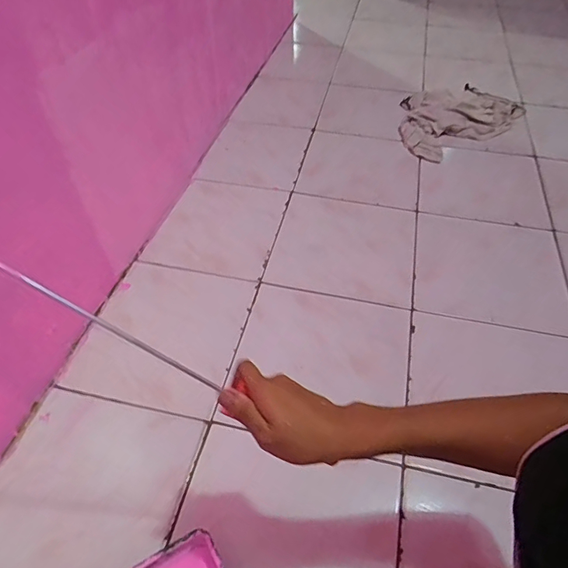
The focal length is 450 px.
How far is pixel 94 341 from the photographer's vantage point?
79.0cm

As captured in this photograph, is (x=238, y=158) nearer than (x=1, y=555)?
No

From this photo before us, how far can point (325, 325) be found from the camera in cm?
84.1

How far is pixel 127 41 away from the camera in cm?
76.0

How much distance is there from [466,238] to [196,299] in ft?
2.016

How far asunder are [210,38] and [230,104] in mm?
286

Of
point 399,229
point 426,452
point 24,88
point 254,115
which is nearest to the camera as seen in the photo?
point 426,452

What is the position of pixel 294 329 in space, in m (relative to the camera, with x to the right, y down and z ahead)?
(0.020, 0.085, 0.833)

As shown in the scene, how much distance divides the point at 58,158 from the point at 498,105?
4.003ft

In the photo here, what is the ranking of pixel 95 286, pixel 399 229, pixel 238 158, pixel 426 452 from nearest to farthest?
1. pixel 426 452
2. pixel 95 286
3. pixel 399 229
4. pixel 238 158

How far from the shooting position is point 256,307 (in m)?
0.859

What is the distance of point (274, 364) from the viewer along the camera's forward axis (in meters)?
0.813

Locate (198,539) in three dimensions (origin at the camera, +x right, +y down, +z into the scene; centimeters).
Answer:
(-10.7, 32.0, 56.1)

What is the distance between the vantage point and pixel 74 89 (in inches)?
26.05

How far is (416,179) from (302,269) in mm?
461

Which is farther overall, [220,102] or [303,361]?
[220,102]

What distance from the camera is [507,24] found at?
1.687m

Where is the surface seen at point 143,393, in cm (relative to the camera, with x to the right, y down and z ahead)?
(-23.2, 18.1, 73.4)

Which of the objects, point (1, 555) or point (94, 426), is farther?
point (94, 426)

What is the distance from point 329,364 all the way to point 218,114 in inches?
33.34

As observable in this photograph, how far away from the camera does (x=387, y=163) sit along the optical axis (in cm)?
118.3

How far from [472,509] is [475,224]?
25.44 inches

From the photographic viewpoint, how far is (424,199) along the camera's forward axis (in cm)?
111.4
